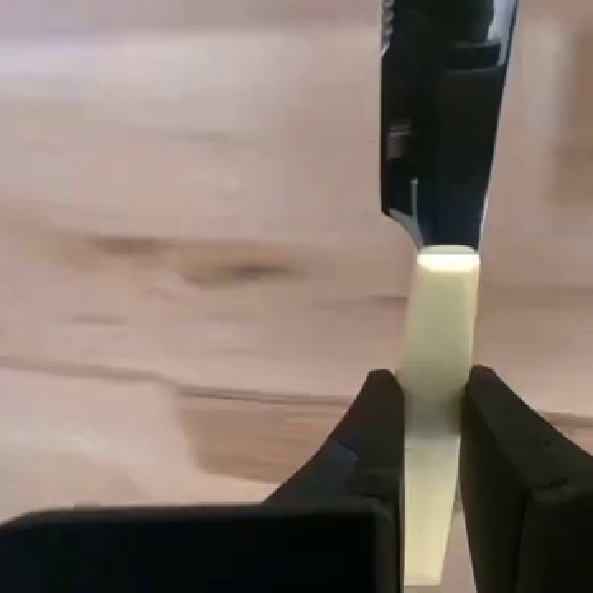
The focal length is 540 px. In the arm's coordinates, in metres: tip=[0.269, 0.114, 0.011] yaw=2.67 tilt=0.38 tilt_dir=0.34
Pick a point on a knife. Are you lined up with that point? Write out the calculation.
Knife: pixel (438, 313)
Spot straight below the gripper: (440, 326)
Gap right in the picture ≈ 0.002 m
Gap up in the picture ≈ 0.022 m
Picture right, in the arm's axes = (cos(yaw), sin(yaw)) = (cos(2.67), sin(2.67)) = (-0.891, 0.454)
Picture up, in the arm's axes = (-sin(yaw), cos(yaw)) = (-0.454, -0.891)
Move = gap right × picture right + gap up × picture up = 0.002 × (-0.891, 0.454) + 0.022 × (-0.454, -0.891) = (-0.012, -0.019) m
New position = tip + move = (0.269, 0.114) + (-0.012, -0.019) = (0.257, 0.095) m
Distance to move = √((-0.012)² + (-0.019)²) = 0.022 m
Lined up (within 0.02 m)? 0.022 ≥ 0.02, so no
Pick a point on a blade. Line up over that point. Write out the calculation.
Blade: pixel (438, 114)
Spot straight below the gripper: (440, 326)
Gap right in the picture ≈ -0.002 m
Gap up in the picture ≈ 0.053 m
Picture right, in the arm's axes = (cos(yaw), sin(yaw)) = (cos(2.67), sin(2.67)) = (-0.891, 0.454)
Picture up, in the arm's axes = (-sin(yaw), cos(yaw)) = (-0.454, -0.891)
Move = gap right × picture right + gap up × picture up = -0.002 × (-0.891, 0.454) + 0.053 × (-0.454, -0.891) = (-0.022, -0.048) m
New position = tip + move = (0.269, 0.114) + (-0.022, -0.048) = (0.247, 0.066) m
Distance to move = √((-0.022)² + (-0.048)²) = 0.053 m
Lined up already (within 0.02 m)? 0.053 ≥ 0.02, so no
